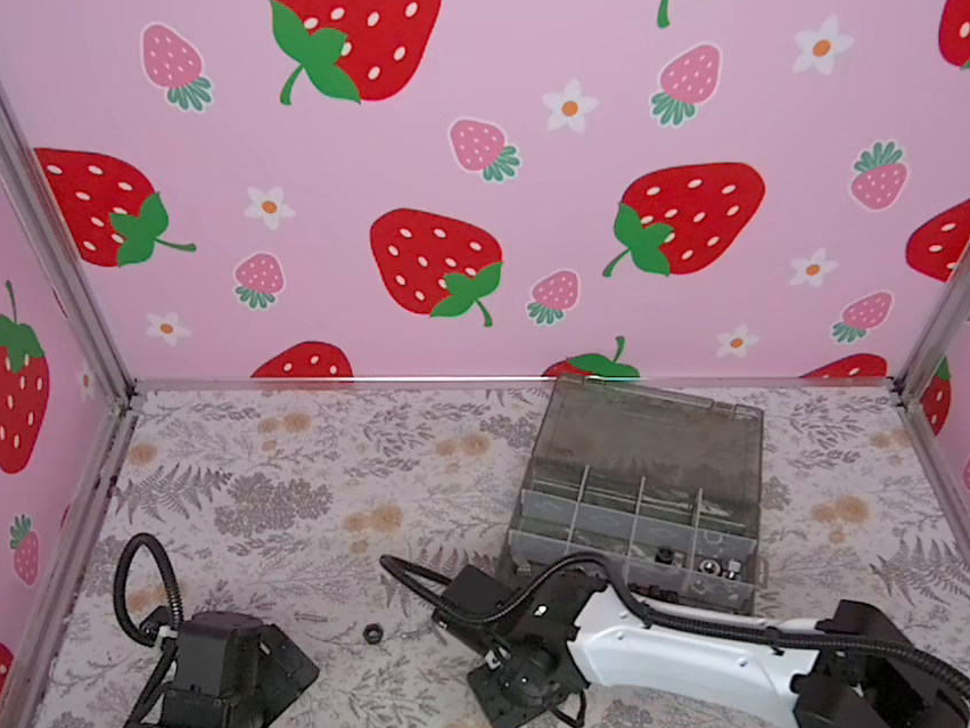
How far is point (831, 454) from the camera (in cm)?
115.6
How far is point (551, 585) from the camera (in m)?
0.681
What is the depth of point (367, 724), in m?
0.908
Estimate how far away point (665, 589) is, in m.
0.992
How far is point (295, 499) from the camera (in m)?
1.100
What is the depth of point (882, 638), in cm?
50.8
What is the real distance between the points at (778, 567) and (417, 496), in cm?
47.2
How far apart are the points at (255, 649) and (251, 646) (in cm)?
1.2
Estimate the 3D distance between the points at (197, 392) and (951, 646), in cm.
104.8
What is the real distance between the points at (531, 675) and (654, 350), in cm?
70.2
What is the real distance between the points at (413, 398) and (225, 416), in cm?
27.2
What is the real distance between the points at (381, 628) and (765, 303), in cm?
69.5
